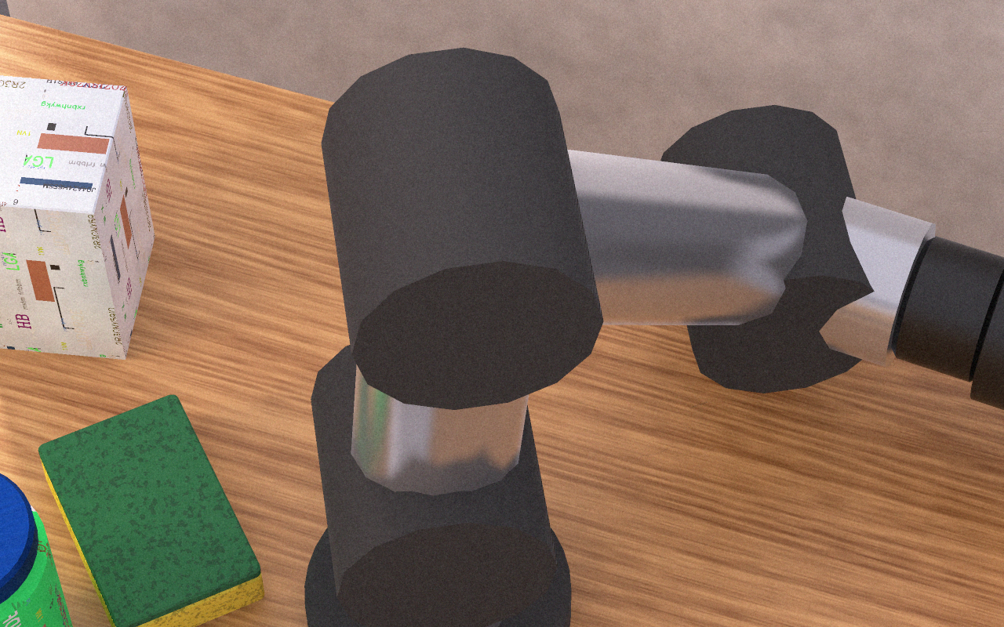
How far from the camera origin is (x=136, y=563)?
1.254 meters

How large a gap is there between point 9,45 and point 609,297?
52.0cm

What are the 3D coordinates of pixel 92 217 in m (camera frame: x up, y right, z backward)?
(0.044, -0.190, -1.258)

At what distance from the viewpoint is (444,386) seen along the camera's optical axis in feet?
3.340

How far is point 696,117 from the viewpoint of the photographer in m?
1.728

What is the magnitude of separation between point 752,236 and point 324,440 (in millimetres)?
205

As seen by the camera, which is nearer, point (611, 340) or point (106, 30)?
point (611, 340)

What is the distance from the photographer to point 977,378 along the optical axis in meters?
1.233

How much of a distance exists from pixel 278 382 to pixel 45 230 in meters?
0.146

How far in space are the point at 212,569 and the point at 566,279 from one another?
1.130 ft

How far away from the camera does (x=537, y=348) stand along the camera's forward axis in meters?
1.007

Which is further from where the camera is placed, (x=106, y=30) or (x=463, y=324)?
(x=106, y=30)

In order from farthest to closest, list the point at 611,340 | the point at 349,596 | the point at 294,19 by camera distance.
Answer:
the point at 294,19, the point at 611,340, the point at 349,596

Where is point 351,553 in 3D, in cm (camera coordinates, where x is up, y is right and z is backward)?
(-9.9, -6.2, -111.8)

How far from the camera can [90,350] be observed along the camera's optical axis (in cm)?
135.0

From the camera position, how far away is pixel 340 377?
45.66 inches

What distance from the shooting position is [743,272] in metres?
1.177
